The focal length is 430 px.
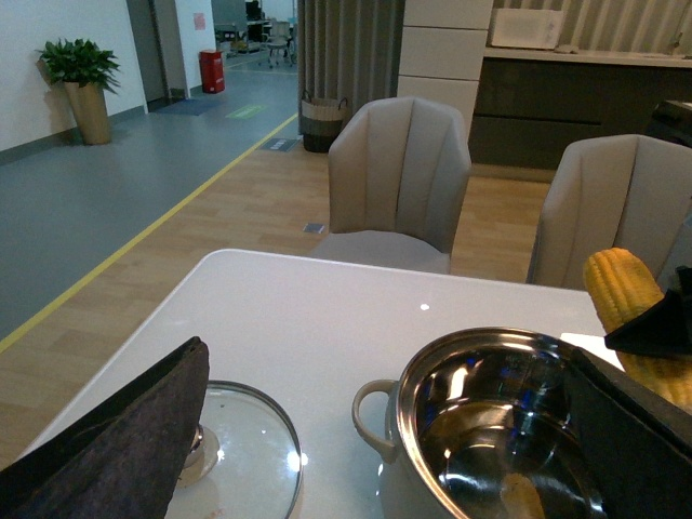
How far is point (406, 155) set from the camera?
1472 millimetres

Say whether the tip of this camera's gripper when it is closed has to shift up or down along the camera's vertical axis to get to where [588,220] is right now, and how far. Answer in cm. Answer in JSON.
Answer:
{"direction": "up", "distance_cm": 14.3}

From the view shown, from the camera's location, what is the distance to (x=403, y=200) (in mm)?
1539

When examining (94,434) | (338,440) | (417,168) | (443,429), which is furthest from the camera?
(417,168)

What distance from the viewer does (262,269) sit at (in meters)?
0.81

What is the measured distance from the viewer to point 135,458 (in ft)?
0.23

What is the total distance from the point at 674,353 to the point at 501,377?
19.6 centimetres

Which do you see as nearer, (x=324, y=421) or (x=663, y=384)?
(x=663, y=384)

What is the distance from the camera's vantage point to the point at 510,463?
423 millimetres

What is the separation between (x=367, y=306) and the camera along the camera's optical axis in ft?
2.38

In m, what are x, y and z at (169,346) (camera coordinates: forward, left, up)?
(0.629, 0.257, -0.118)

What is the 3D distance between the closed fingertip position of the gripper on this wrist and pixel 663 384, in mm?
266

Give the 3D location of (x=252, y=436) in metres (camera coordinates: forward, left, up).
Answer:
(0.493, 0.106, -0.195)

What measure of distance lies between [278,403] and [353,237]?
3.545 ft

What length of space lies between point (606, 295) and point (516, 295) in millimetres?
474

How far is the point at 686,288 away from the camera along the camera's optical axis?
0.26m

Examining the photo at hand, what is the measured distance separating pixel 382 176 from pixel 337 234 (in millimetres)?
260

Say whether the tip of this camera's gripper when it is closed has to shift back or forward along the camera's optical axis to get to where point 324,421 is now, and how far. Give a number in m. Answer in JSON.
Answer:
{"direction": "forward", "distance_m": 0.418}

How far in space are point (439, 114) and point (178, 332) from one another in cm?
105.8

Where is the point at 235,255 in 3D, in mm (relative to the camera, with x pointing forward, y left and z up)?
(851, 216, 20)

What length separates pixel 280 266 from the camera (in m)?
0.82

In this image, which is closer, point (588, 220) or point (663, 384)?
point (663, 384)

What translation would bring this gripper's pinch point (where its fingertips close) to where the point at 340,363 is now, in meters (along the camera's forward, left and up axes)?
(0.506, 0.016, -0.116)

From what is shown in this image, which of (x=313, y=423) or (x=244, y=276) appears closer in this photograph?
(x=313, y=423)

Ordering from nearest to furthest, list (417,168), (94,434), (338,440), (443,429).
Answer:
(94,434)
(443,429)
(338,440)
(417,168)

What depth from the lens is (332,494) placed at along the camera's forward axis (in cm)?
43.9

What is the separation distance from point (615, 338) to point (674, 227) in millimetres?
1047
